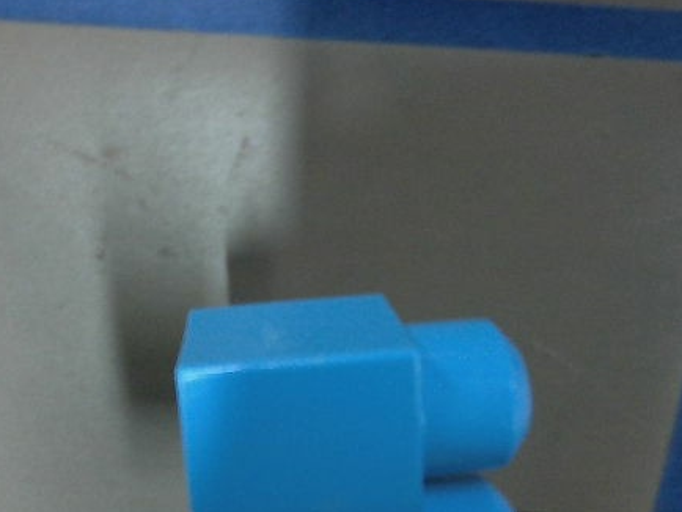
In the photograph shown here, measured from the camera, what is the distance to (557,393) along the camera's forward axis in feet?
0.618

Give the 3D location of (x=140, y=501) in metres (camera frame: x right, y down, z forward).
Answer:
(-0.053, 0.065, 0.188)

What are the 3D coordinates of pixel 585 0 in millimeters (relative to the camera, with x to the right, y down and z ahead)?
(54, -56, 165)

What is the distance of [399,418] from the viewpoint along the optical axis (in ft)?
0.388

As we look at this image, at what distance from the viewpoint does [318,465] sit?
0.117m

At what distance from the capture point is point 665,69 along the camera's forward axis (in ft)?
0.558

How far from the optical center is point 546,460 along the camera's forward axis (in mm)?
193

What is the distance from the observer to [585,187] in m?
0.176

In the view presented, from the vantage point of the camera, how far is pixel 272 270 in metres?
0.176

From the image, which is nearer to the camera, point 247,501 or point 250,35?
point 247,501

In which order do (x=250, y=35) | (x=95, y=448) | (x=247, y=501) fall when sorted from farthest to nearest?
(x=95, y=448), (x=250, y=35), (x=247, y=501)

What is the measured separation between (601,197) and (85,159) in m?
0.121

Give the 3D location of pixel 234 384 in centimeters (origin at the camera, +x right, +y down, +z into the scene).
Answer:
(-1.7, 2.0, 11.3)

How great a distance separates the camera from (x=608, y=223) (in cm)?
17.8

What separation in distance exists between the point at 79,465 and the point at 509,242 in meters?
0.123

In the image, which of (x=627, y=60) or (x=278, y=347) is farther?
(x=627, y=60)

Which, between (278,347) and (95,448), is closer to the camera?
(278,347)

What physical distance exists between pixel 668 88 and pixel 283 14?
0.293 ft

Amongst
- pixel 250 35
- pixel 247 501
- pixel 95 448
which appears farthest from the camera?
pixel 95 448

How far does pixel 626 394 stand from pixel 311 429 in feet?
0.353

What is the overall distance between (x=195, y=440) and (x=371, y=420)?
0.028m

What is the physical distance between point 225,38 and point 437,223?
6.5 centimetres

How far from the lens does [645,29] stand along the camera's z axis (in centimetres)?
16.8
